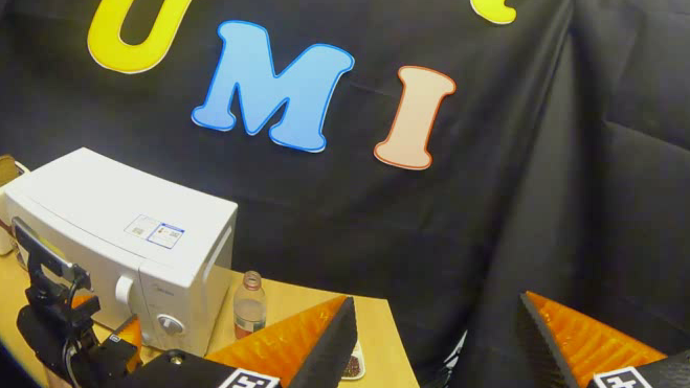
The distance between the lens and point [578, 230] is 699 millimetres.
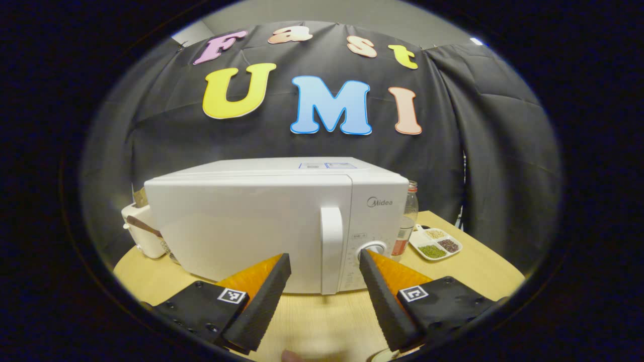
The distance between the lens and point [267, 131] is 616 millimetres.
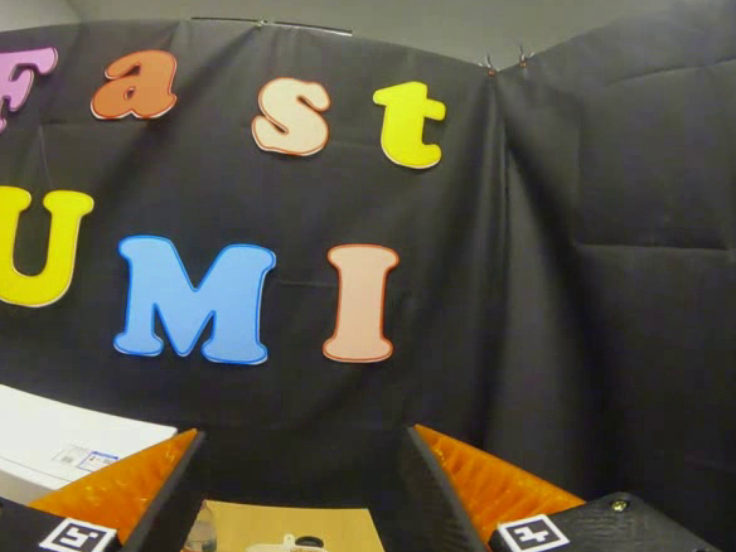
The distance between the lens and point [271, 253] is 867 millimetres.
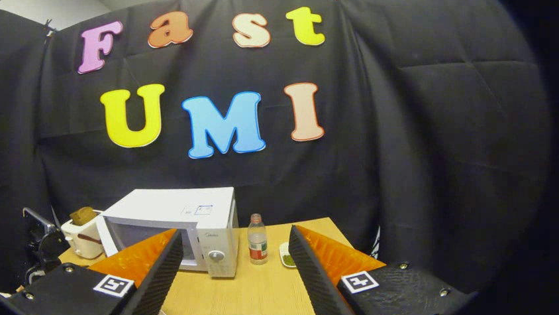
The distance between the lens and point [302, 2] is 916 millimetres.
